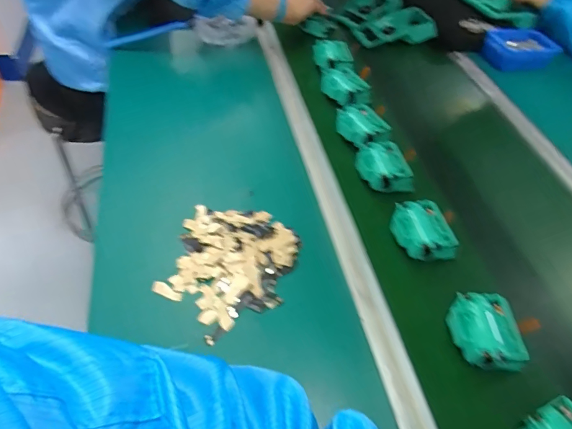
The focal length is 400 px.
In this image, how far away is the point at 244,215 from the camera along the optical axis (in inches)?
21.34

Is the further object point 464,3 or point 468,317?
point 464,3

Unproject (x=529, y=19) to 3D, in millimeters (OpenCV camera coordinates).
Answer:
(623, -499, 1029)

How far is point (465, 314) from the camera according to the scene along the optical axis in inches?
17.85

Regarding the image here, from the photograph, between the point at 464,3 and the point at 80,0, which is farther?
the point at 464,3

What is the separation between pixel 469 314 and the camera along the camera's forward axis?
0.453 meters

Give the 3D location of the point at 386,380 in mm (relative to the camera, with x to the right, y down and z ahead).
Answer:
(106, 175, 422)

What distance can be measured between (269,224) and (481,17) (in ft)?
2.885

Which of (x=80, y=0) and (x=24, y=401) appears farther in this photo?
(x=80, y=0)

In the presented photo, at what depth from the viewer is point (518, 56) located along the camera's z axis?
2.993ft

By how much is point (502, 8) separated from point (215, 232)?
3.391ft

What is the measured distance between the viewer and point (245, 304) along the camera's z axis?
462 millimetres

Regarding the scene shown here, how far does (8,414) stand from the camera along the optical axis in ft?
0.589

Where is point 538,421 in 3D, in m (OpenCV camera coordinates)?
(0.242, 0.198, 0.385)

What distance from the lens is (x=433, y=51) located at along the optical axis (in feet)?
3.073

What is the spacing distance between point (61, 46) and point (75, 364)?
0.813 m

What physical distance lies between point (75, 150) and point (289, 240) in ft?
3.976

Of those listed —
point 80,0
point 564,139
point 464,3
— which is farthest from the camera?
point 464,3

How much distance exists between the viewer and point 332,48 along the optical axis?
32.33 inches

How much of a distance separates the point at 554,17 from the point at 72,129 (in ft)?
4.086

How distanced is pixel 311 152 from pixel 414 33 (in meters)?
0.454

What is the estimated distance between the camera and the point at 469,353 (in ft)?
1.437

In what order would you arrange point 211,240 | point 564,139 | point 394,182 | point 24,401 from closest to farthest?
point 24,401 → point 211,240 → point 394,182 → point 564,139
